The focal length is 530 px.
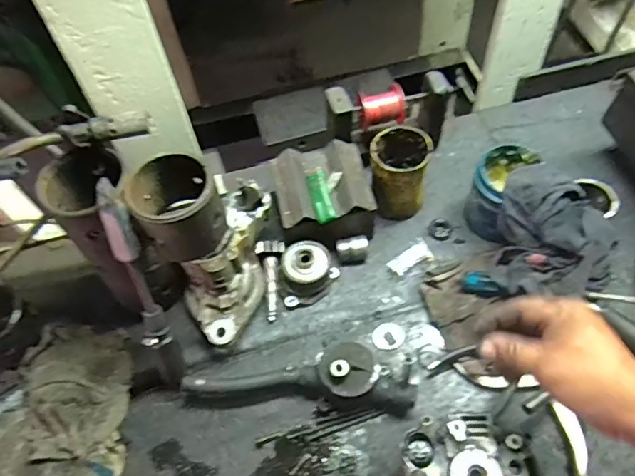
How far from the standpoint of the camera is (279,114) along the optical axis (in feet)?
3.62

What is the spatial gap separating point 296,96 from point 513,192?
24.16 inches

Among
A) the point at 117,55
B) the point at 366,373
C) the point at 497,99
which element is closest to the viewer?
the point at 366,373

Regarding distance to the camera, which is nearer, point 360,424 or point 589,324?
point 589,324

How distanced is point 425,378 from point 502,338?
8.35 inches

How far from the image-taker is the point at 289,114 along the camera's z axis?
1096 millimetres

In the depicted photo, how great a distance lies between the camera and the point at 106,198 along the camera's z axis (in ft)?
1.64

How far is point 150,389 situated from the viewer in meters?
0.66

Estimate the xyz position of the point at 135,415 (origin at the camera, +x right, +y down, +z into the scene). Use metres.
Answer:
(-0.220, 0.215, 0.644)

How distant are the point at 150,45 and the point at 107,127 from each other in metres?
0.27

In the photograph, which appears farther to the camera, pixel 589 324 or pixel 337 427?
pixel 337 427

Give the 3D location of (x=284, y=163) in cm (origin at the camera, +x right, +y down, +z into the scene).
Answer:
(-4.3, -9.9, 70.6)

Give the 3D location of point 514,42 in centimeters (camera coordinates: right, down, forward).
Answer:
(33.7, -33.4, 91.2)

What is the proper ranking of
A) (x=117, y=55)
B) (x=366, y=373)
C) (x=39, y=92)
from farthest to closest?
1. (x=39, y=92)
2. (x=117, y=55)
3. (x=366, y=373)

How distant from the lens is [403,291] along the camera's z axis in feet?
2.29

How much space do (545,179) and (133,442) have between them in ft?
1.89

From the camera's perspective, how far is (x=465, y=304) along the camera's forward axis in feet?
2.21

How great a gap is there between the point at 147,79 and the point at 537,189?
22.27 inches

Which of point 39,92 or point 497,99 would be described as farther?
point 39,92

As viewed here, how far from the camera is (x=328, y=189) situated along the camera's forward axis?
0.68 metres

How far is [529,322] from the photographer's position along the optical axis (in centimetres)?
44.4

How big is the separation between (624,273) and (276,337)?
456 mm

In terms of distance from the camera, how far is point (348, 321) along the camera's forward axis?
2.250ft
